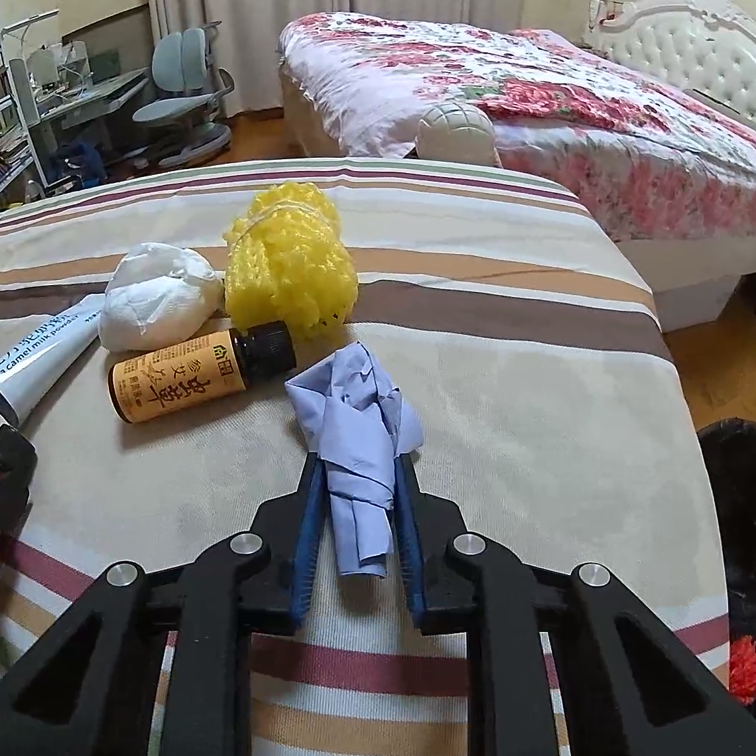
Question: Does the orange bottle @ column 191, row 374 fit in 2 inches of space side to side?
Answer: yes

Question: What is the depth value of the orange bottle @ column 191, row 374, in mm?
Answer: about 134 millimeters

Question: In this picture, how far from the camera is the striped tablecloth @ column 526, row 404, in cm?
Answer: about 14.5 centimeters

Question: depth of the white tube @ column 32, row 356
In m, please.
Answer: about 0.136 meters

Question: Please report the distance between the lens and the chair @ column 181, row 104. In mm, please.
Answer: about 1659 millimeters

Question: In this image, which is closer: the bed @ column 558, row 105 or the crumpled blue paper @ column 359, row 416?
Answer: the crumpled blue paper

